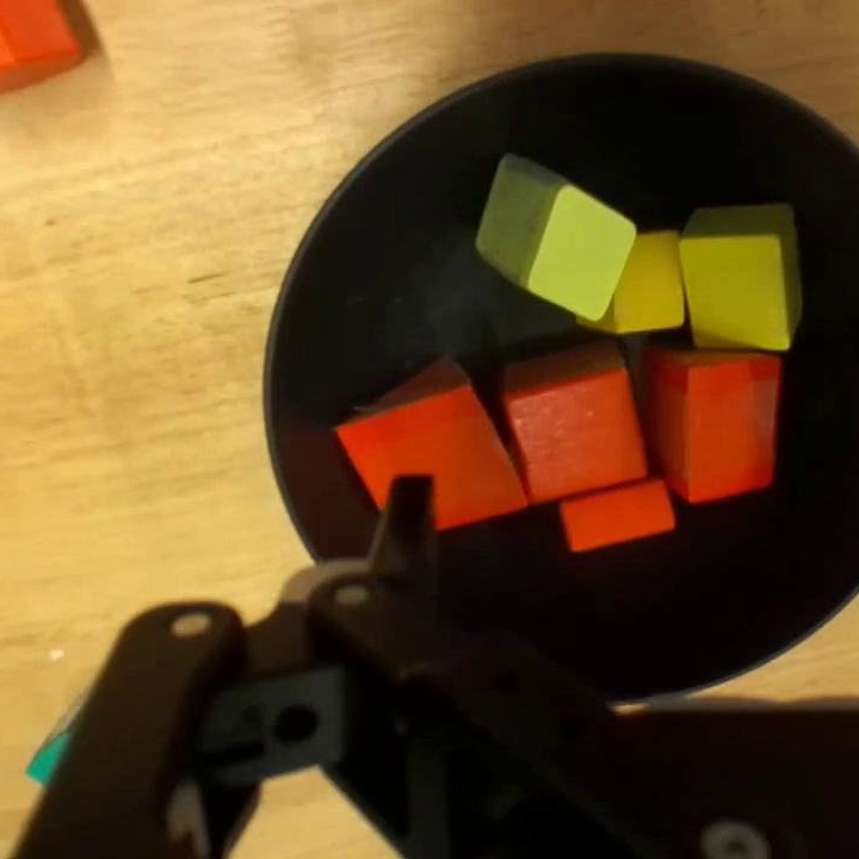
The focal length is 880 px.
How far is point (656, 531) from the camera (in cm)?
26.9
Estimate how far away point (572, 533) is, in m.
0.267
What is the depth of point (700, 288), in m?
0.247
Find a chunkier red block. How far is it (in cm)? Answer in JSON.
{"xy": [712, 389], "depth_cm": 24.6}
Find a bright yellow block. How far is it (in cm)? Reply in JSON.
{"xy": [739, 246], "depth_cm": 23.5}
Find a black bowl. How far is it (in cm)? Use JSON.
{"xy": [659, 612], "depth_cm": 27.0}
